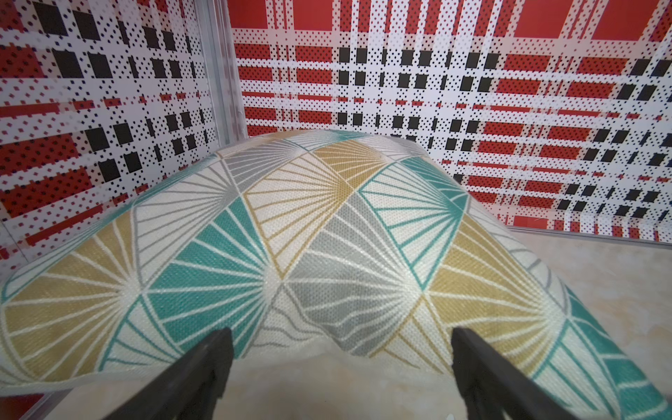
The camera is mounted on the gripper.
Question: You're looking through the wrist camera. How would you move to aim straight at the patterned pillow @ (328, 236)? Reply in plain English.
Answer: The horizontal and vertical correction to target the patterned pillow @ (328, 236) is 0.7 cm to the left and 0.9 cm up.

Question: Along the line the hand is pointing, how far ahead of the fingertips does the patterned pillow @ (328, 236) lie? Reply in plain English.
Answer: Along where the gripper points, the separation between its tips and the patterned pillow @ (328, 236) is 5.8 cm.

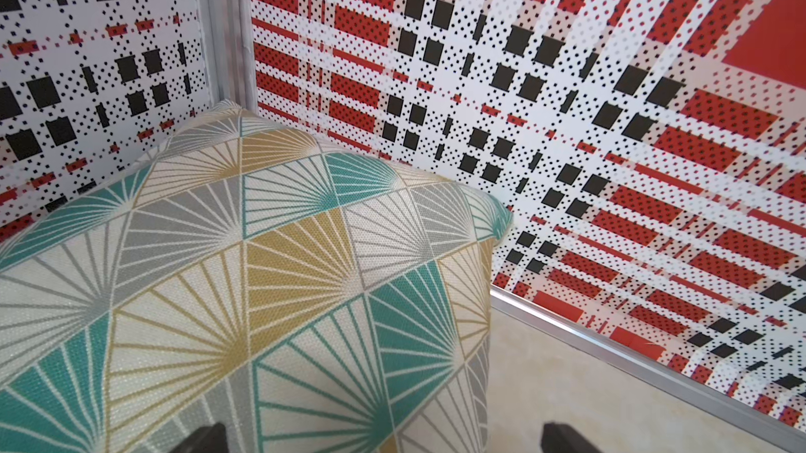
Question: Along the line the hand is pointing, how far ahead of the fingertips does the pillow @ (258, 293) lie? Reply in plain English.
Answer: Along where the gripper points, the separation between its tips and the pillow @ (258, 293) is 10.1 cm.

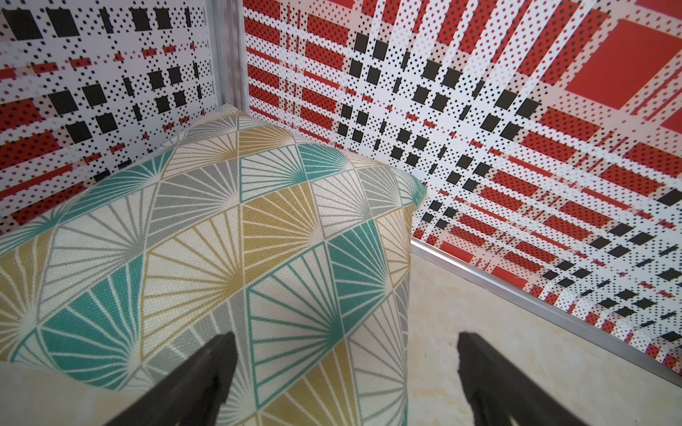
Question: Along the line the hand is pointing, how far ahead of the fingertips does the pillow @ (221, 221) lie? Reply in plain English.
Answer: Along where the gripper points, the separation between its tips and the pillow @ (221, 221) is 11.4 cm.

